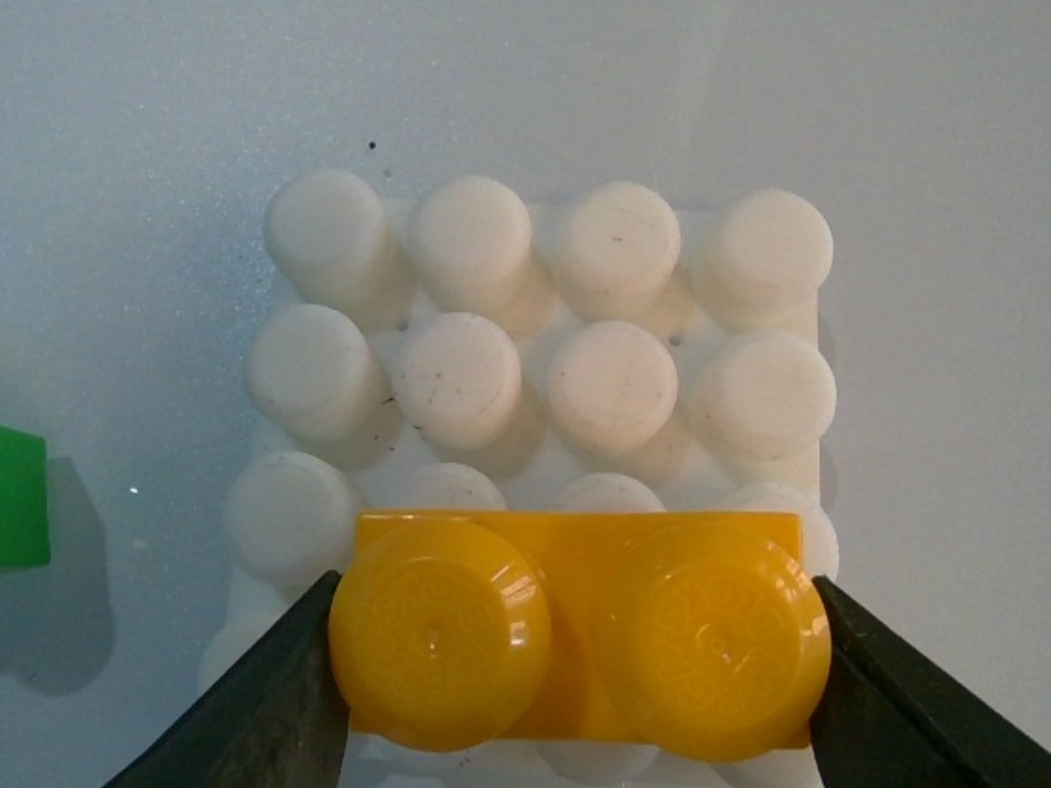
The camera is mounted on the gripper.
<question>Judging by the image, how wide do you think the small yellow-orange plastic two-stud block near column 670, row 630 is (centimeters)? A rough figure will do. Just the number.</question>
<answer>3</answer>
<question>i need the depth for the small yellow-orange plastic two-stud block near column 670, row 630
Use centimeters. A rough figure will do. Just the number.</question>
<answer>8</answer>
